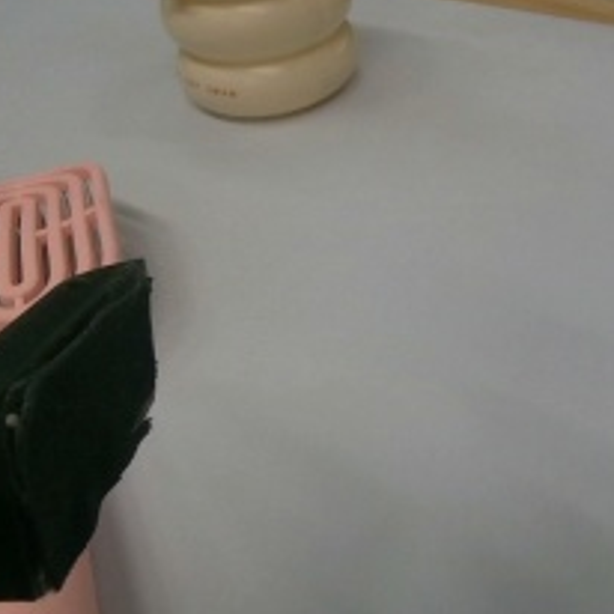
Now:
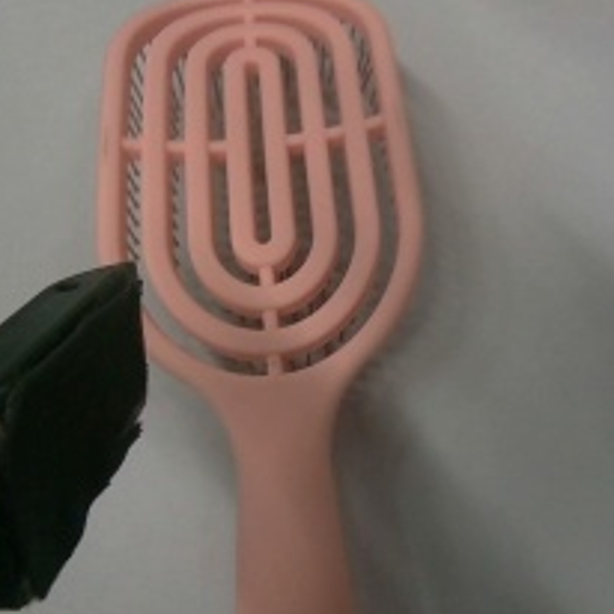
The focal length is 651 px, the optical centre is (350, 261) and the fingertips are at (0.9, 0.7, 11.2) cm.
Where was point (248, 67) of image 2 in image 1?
[15, 206]
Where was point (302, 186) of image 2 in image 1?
[44, 254]
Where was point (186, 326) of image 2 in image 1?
out of view
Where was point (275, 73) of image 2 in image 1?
[32, 206]
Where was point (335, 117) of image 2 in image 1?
[67, 216]
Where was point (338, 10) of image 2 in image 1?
[76, 171]
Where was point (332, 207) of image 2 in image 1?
[63, 260]
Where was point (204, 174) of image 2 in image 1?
out of view
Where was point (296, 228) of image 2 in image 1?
[39, 275]
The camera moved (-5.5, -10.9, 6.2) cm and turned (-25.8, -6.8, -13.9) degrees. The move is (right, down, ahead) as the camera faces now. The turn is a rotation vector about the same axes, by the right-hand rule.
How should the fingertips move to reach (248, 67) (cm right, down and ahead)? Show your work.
Same point in image 1: (15, 206)
Lens distortion: small
Without the rotation = (15, 206) rotated by (25.8, 6.8, 13.9) degrees = (121, -195)
Disparity in y = -195 - 67 = -262 px
Pixels from centre = -195 - 261 = -456 px
Depth = (focal length * move down - pixels from centre * move ahead) / disparity = (651 * (-10.9) - (-456) * 6.2) / (-262) = (-7095.9 - (-2827.2)) / (-262) = -4268.7 / (-262) = 16.3 cm
Right of the camera = (x - centre x) * depth / focal length = (248 - 350) * 16.3 / 651 = -2.6 cm
Down from the camera = (y - centre y) * depth / focal length = (67 - 261) * 16.3 / 651 = -4.9 cm
Offset = (right, down, depth) - fingertips = (-2.6, -4.9, 16.3) - (0.9, 0.7, 11.2) = (-3.5, -5.6, 5.1) cm
Between the fingers? no
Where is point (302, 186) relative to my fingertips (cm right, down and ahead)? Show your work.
Same point in image 1: (44, 254)
Lens distortion: small
Without the rotation = (44, 254) rotated by (25.8, 6.8, 13.9) degrees = (148, -127)
Disparity in y = -127 - 186 = -313 px
Pixels from centre = -127 - 261 = -388 px
Depth = (focal length * move down - pixels from centre * move ahead) / disparity = (651 * (-10.9) - (-388) * 6.2) / (-313) = (-7095.9 - (-2405.6)) / (-313) = -4690.3 / (-313) = 15.0 cm
Right of the camera = (x - centre x) * depth / focal length = (302 - 350) * 15.0 / 651 = -1.1 cm
Down from the camera = (y - centre y) * depth / focal length = (186 - 261) * 15.0 / 651 = -1.7 cm
Offset = (right, down, depth) - fingertips = (-1.1, -1.7, 15.0) - (0.9, 0.7, 11.2) = (-2.0, -2.4, 3.8) cm
Between the fingers? no
